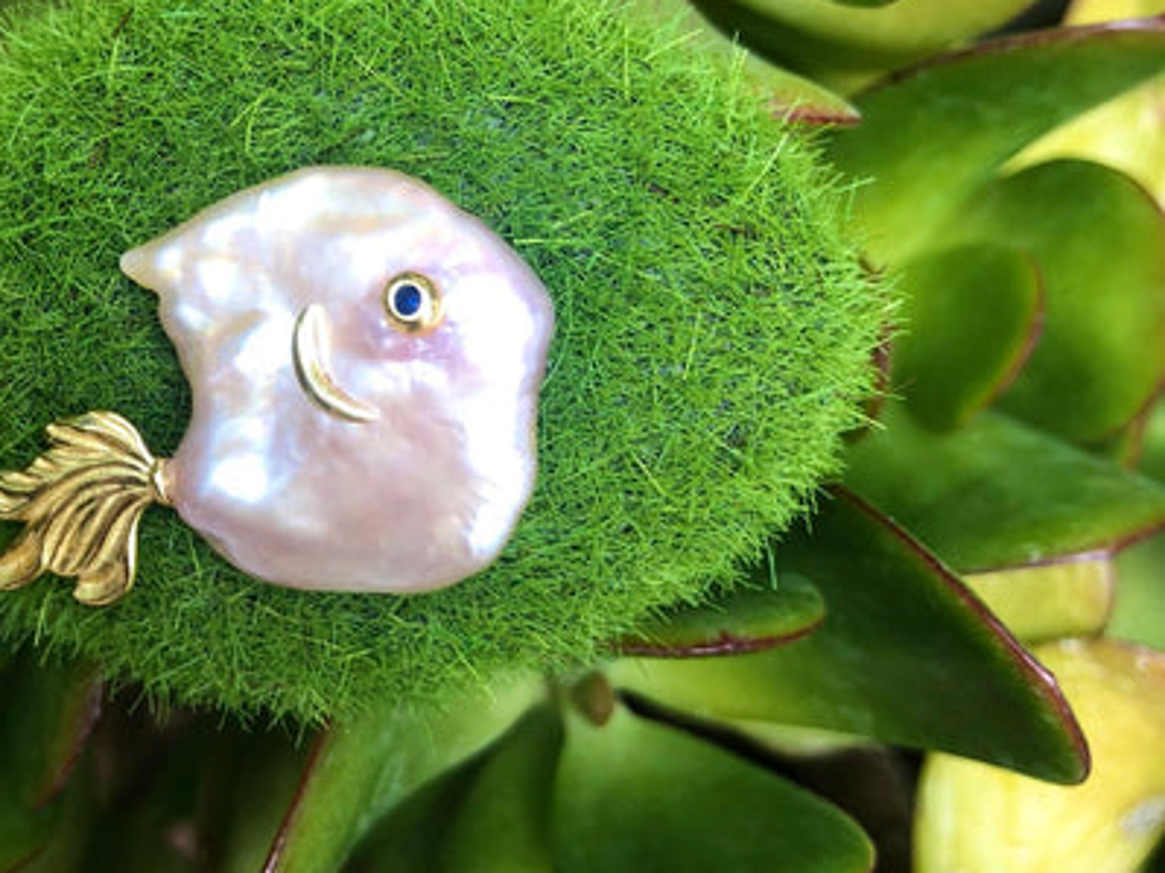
Which is the closer of the two, the thick fleshy leaf at column 883, row 658 or the moss ball? Return JSON.
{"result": "moss ball"}
What's the physical length of the gold metal accent at column 77, row 509 in mm? Return JSON.
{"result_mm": 17}
Work out how far the gold metal accent at column 77, row 509 is from the camera's viewpoint. I need it in mm. Return JSON.
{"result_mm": 216}
